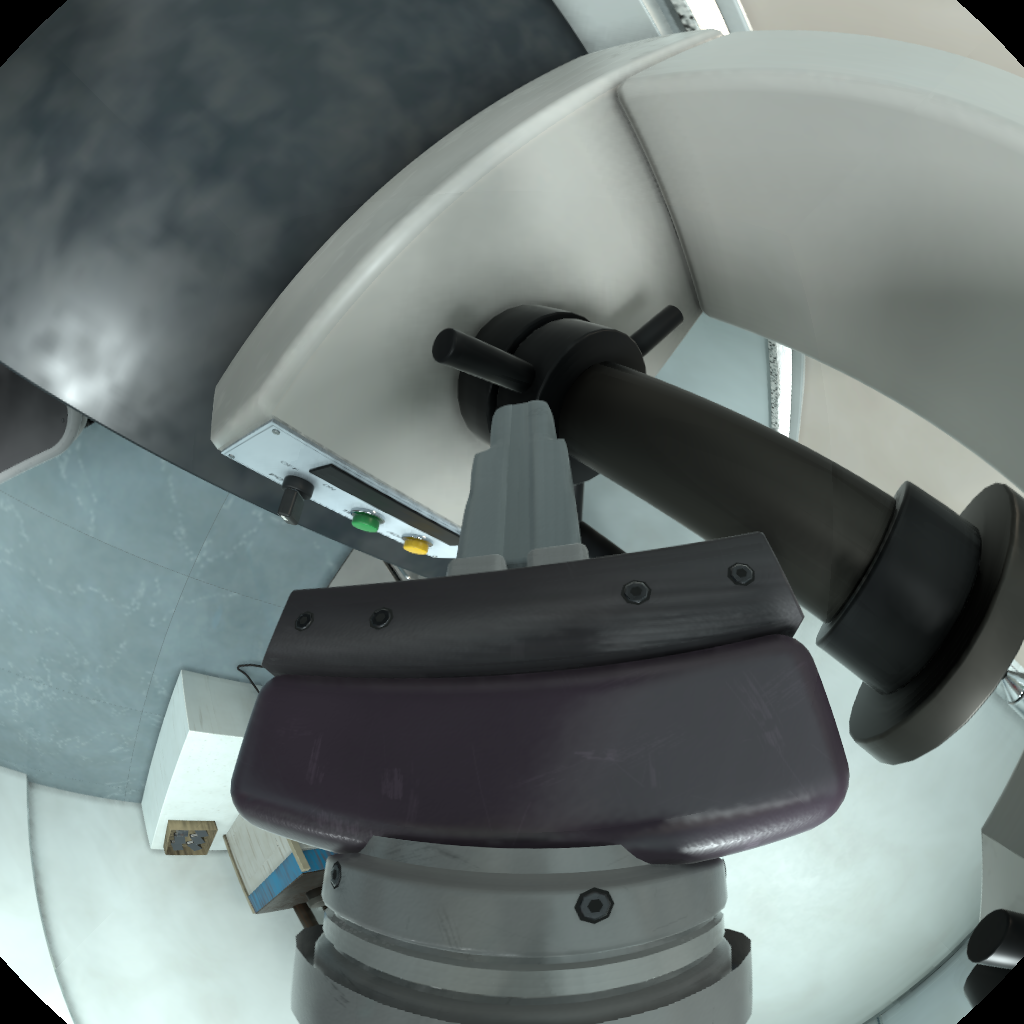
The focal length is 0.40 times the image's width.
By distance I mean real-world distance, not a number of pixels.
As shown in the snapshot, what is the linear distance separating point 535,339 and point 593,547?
11.9cm

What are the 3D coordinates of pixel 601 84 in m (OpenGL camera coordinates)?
(0.054, 0.257, -0.144)

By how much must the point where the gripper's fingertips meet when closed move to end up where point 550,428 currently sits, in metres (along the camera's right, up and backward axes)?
(0.006, -0.002, 0.025)

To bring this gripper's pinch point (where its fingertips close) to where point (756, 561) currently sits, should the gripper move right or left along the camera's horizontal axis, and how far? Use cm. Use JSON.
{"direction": "right", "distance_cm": 3.4}

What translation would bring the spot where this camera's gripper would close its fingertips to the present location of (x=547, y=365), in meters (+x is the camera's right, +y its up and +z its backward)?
(0.009, 0.034, -0.015)

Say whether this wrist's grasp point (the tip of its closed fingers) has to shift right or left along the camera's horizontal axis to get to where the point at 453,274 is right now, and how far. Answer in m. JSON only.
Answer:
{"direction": "left", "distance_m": 0.034}

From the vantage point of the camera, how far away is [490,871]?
0.03 meters

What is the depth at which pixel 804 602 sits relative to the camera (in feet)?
0.37

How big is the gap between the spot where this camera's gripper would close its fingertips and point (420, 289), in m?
0.09

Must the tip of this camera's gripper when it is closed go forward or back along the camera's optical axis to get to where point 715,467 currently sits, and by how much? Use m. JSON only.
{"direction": "back", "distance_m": 0.023}

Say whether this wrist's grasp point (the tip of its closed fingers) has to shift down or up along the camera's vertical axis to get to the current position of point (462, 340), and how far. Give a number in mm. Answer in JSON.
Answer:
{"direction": "up", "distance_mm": 33}

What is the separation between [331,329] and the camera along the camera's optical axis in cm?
15.4

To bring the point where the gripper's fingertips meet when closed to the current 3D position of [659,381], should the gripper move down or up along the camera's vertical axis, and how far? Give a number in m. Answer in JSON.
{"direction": "up", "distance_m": 0.027}

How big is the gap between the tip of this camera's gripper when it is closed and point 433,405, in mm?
78

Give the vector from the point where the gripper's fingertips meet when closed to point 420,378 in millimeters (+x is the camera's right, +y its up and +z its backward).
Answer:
(-52, 38, -43)

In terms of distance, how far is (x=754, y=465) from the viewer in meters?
0.12

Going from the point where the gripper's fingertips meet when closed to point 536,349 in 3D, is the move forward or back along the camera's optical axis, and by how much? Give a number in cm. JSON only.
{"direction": "forward", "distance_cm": 2.2}

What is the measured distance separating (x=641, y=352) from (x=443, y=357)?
0.12 metres

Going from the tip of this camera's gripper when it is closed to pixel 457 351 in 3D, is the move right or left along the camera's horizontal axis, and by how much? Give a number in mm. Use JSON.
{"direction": "left", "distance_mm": 25}
